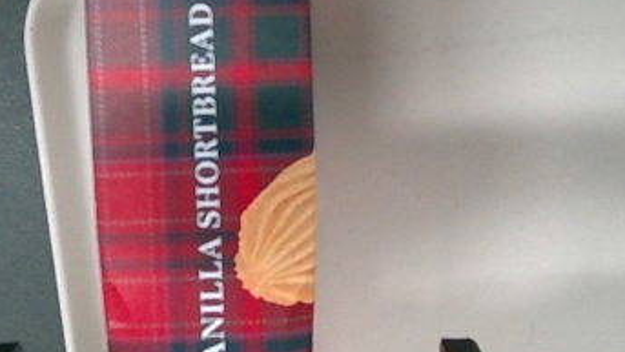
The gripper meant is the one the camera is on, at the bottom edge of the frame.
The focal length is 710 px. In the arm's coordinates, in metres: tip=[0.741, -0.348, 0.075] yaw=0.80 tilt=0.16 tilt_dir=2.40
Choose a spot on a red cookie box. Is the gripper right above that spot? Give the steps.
Red cookie box: pixel (201, 219)
Going straight down, the gripper lands at: (228, 345)
Offset right in the image ≈ -0.002 m
Offset up in the image ≈ 0.034 m
Image right, in the arm's axes = (cos(yaw), sin(yaw)) = (cos(0.80), sin(0.80)) = (0.697, 0.717)
Image up, in the arm's axes = (-sin(yaw), cos(yaw)) = (-0.717, 0.697)
Move = offset right * image right + offset up * image up = -0.002 * (0.697, 0.717) + 0.034 * (-0.717, 0.697) = (-0.026, 0.022) m
Goal = tip + move = (0.741, -0.348) + (-0.026, 0.022) = (0.715, -0.326) m
Distance to move = sqrt((-0.026)^2 + 0.022^2) = 0.034 m
Lined up (within 0.02 m)? 0.034 >= 0.02, so no
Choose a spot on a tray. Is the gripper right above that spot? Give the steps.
Tray: pixel (565, 126)
Going straight down, the gripper lands at: (228, 345)
Offset right in the image ≈ 0.103 m
Offset up in the image ≈ 0.049 m
Image right, in the arm's axes = (cos(yaw), sin(yaw)) = (cos(0.80), sin(0.80)) = (0.697, 0.717)
Image up, in the arm's axes = (-sin(yaw), cos(yaw)) = (-0.717, 0.697)
Move = offset right * image right + offset up * image up = 0.103 * (0.697, 0.717) + 0.049 * (-0.717, 0.697) = (0.037, 0.108) m
Goal = tip + move = (0.741, -0.348) + (0.037, 0.108) = (0.778, -0.240) m
Distance to move = sqrt(0.037^2 + 0.108^2) = 0.114 m
Lined up (within 0.02 m)? 0.114 >= 0.02, so no
